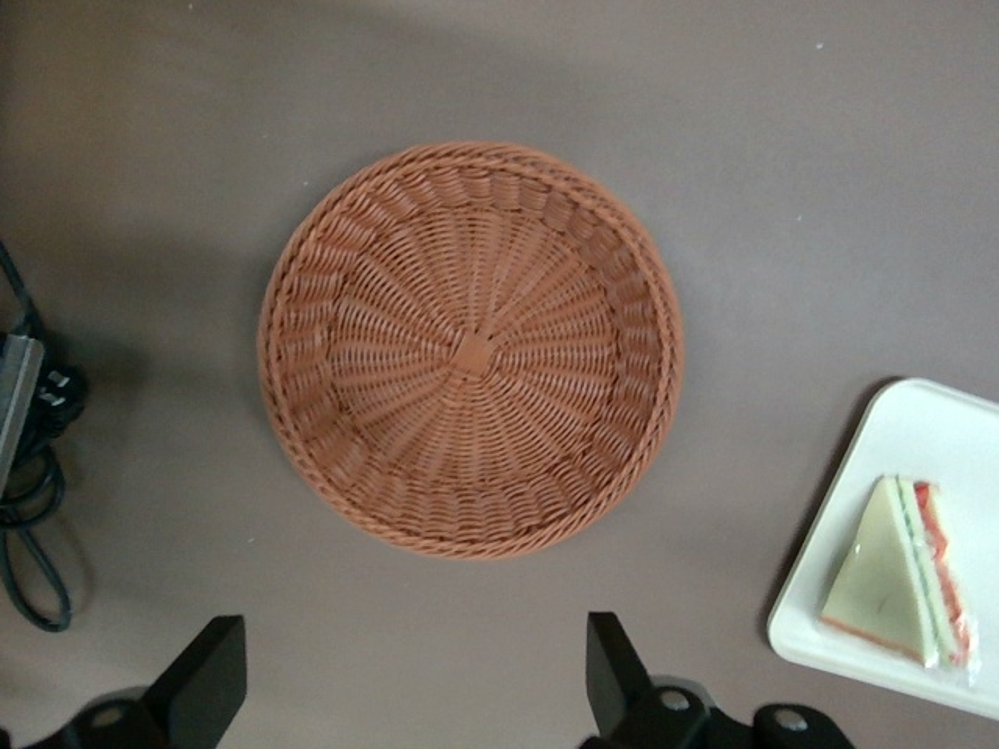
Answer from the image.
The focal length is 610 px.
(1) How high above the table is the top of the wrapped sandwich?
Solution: ~9.1 cm
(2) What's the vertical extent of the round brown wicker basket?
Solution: ~5.9 cm
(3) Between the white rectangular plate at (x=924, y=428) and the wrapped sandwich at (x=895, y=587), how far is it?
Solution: ~13.1 cm
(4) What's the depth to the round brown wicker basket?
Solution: ~45.3 cm
